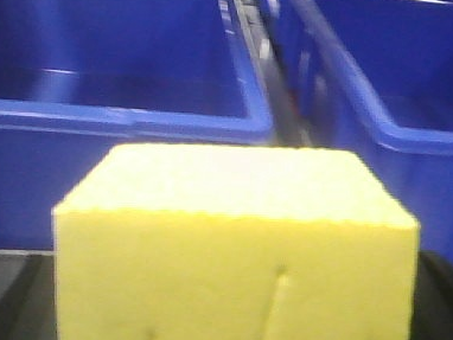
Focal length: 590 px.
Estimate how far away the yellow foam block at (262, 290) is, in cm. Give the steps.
True size ~ 5.1 cm
Edge pixels: (56, 290), (413, 290)
Apparent size = 413 - 56 = 357 px
Depth = focal length * true size / apparent size = 590 * 5.1 / 357 = 8.4 cm
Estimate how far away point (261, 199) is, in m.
0.084
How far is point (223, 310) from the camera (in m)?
0.083
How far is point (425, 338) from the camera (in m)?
0.090
